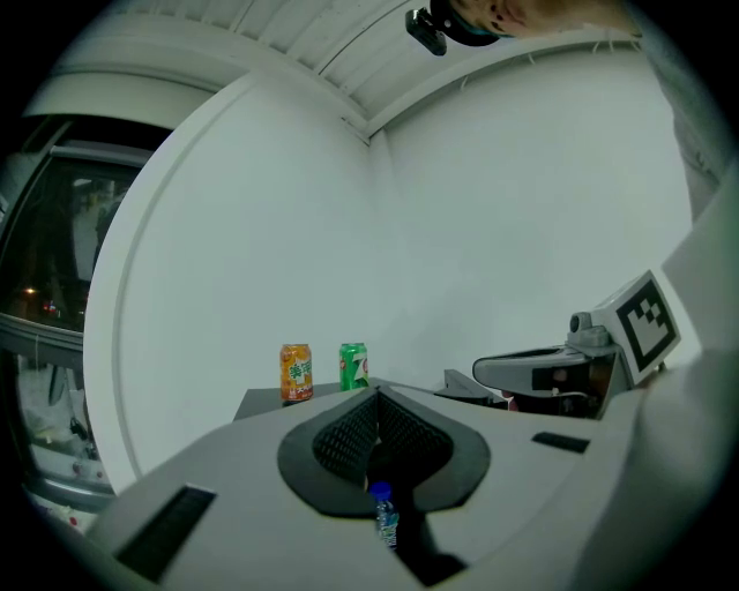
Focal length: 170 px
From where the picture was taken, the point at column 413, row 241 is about 31.9 in away.
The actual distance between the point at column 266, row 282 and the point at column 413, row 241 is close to 25.8 in.
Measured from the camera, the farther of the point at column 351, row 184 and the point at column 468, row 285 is the point at column 351, row 184.
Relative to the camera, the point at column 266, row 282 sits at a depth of 19.2 in.
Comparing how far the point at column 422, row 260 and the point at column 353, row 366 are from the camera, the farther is the point at column 422, row 260.
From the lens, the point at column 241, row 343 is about 15.9 in away.
